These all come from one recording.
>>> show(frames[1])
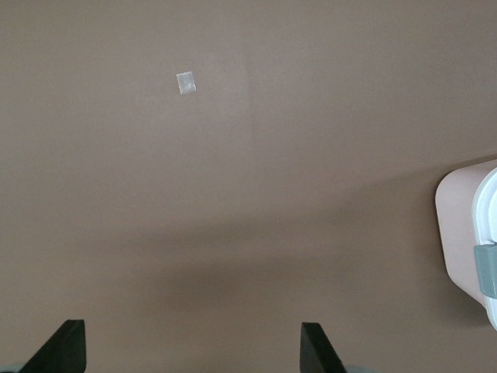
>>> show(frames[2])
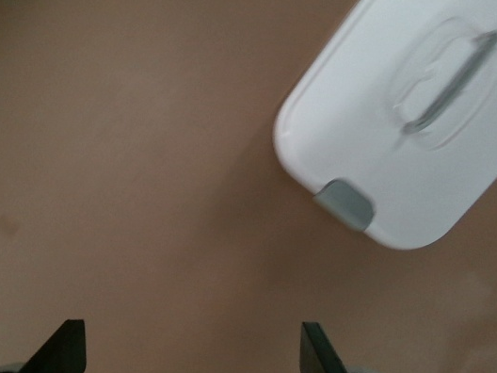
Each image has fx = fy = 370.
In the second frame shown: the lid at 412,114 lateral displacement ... right 21 cm
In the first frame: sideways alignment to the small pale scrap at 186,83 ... left 4 cm
